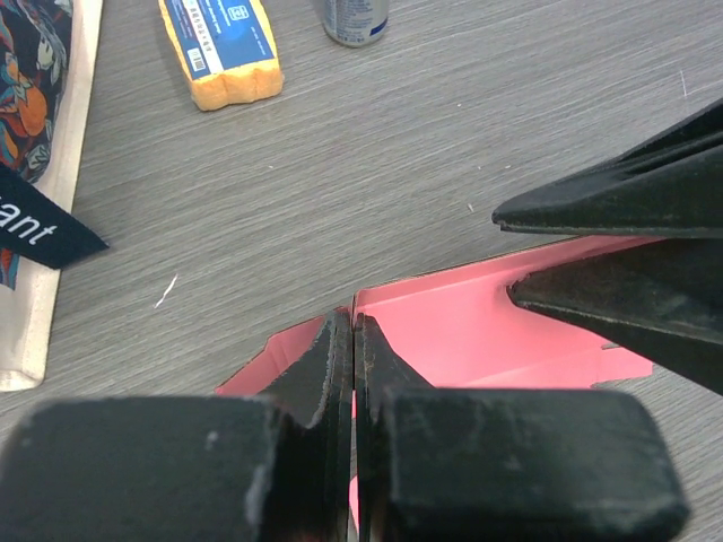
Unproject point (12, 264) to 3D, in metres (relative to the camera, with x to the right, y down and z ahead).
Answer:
(-0.204, -0.005, 0.256)

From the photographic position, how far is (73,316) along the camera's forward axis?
27.9 cm

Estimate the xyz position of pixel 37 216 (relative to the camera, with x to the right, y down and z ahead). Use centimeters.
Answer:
(-17.6, -3.1, 23.8)

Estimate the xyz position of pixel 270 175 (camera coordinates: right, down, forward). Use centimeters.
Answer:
(-6.6, -7.0, 31.8)

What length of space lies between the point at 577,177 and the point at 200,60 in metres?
0.28

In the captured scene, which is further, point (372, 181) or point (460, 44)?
point (460, 44)

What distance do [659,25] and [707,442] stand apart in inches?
13.48

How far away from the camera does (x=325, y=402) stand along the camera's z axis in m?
0.08

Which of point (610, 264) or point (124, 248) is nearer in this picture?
point (610, 264)

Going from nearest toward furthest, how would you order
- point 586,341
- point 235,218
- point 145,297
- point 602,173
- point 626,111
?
point 602,173
point 586,341
point 145,297
point 235,218
point 626,111

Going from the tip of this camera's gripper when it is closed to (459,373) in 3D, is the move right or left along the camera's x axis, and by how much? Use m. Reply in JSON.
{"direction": "right", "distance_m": 0.045}

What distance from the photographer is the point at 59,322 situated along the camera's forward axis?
10.93 inches

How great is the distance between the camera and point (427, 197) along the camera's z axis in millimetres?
317

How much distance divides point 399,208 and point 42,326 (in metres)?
0.24

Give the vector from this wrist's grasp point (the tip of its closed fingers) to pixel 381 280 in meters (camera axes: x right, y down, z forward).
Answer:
(0.016, -0.013, 0.146)

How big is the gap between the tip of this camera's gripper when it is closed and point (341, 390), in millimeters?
62

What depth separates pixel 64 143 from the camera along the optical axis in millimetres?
307

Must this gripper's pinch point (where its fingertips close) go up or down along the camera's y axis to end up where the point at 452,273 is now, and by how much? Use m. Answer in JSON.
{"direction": "up", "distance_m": 0.018}

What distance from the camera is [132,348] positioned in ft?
0.90

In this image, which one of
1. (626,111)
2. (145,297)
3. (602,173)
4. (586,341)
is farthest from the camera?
(626,111)

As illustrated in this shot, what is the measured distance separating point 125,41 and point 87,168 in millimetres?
120

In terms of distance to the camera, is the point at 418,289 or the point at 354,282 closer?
the point at 418,289

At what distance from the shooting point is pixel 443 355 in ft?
0.58

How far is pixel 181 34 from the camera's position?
0.32 m

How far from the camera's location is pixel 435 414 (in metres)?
0.03

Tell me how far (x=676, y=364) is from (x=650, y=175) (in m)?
0.06

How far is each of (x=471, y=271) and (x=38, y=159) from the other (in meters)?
0.28
